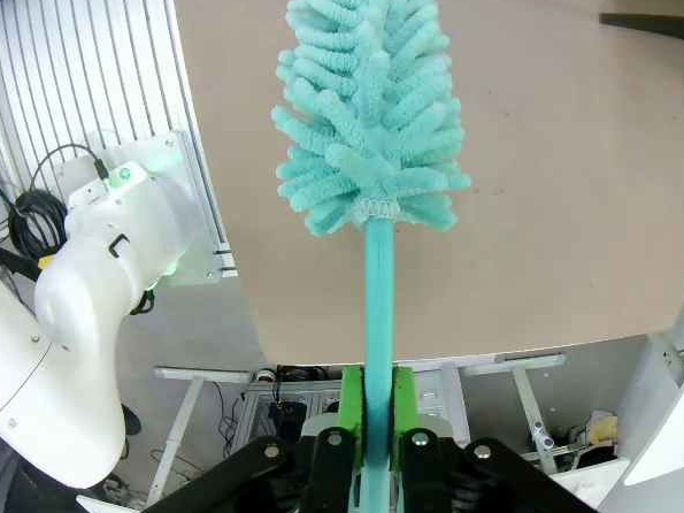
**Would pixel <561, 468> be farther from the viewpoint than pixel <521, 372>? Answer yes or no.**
yes

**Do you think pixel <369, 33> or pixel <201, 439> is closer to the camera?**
pixel <369, 33>

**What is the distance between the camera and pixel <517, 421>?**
1.81 metres

